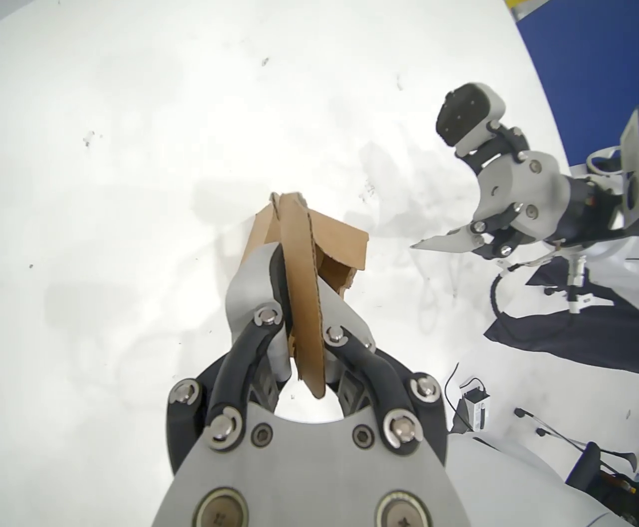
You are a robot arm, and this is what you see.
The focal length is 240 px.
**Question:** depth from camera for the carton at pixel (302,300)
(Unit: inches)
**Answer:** 3.9

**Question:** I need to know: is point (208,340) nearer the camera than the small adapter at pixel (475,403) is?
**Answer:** Yep

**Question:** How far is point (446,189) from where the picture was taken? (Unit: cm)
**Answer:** 31.4

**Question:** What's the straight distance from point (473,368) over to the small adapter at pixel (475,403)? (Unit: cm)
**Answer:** 18.6

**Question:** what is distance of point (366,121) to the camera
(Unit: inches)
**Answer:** 10.5

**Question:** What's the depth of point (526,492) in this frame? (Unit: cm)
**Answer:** 24.8

